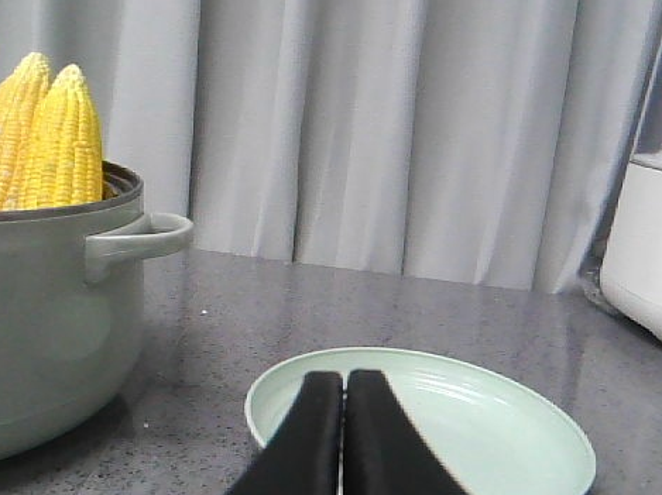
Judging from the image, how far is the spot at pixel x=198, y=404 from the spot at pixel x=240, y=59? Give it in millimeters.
approx 453mm
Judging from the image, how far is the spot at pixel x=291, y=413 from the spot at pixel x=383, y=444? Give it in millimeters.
approx 15mm
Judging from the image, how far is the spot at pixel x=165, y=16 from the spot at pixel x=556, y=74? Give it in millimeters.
approx 420mm
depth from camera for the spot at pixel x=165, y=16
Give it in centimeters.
The depth is 75.0cm.
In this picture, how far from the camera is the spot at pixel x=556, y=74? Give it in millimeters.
758mm from the camera.
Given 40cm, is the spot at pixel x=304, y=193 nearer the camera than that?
No.
